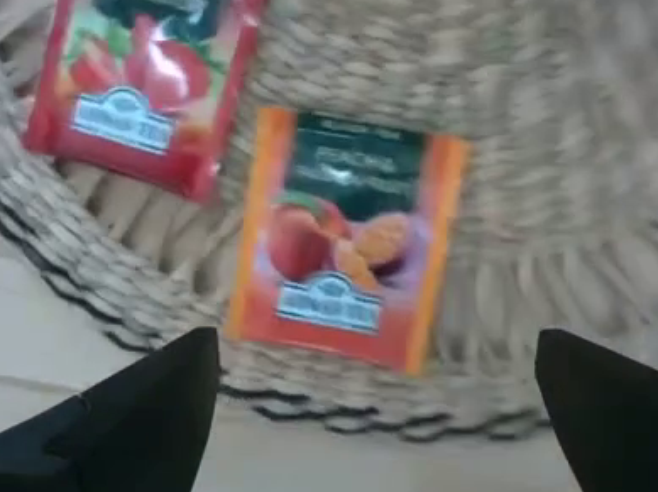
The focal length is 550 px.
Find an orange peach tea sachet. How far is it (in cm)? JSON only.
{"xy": [356, 181], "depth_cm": 17.1}
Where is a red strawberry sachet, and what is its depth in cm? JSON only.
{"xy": [153, 36], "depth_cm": 16.8}
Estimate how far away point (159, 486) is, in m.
0.08
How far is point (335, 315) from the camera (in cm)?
17.6
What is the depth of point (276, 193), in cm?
17.2
